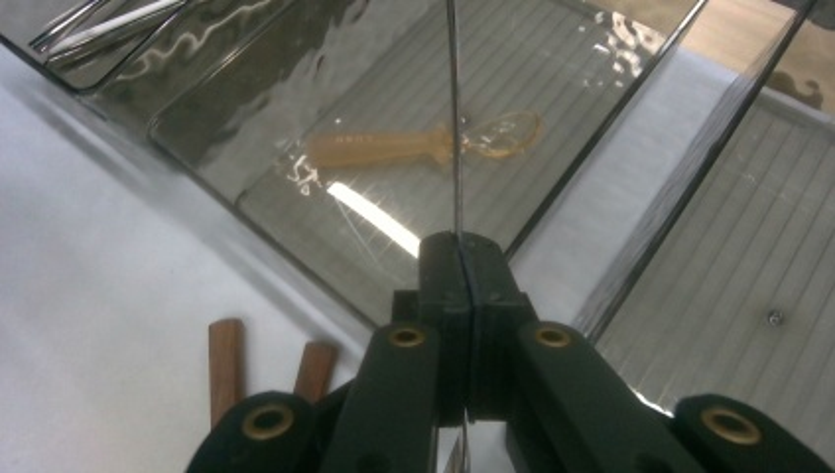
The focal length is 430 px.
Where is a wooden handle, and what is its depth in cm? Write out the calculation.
Pixel: (227, 330)
Endpoints: (211, 373), (243, 373)
Span in the image = 243 - 211 = 32 px
True span ~ 1.5 cm
Distance from the camera = focal length * true span / span in the image = 430 * 1.5 / 32 = 20.2 cm
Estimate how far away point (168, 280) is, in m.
0.24
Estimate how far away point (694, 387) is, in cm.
20.0
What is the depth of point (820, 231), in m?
0.22
